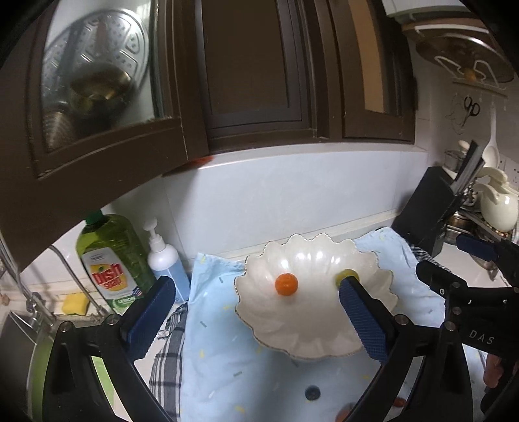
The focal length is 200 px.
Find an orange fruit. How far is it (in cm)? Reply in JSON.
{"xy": [287, 283], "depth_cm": 35.7}
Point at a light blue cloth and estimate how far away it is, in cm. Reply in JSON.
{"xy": [233, 380], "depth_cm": 22.6}
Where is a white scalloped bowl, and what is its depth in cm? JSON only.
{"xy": [307, 324], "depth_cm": 30.3}
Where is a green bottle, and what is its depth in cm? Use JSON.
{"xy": [110, 251], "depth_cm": 23.2}
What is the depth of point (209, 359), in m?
0.26
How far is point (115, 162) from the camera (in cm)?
16.8
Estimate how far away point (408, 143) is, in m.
0.50
